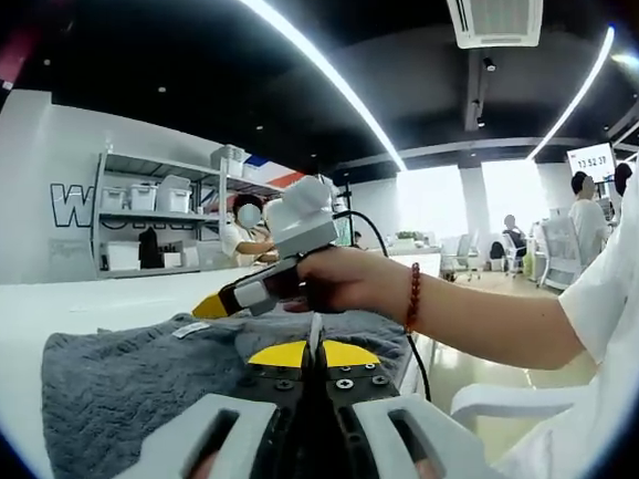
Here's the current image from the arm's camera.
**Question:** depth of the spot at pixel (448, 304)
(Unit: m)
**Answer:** 0.19 m

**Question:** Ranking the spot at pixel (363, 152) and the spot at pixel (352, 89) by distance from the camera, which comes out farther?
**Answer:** the spot at pixel (363, 152)

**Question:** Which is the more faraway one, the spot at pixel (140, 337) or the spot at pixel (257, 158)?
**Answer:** the spot at pixel (257, 158)

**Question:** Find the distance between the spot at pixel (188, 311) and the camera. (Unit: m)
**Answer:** 0.39 m

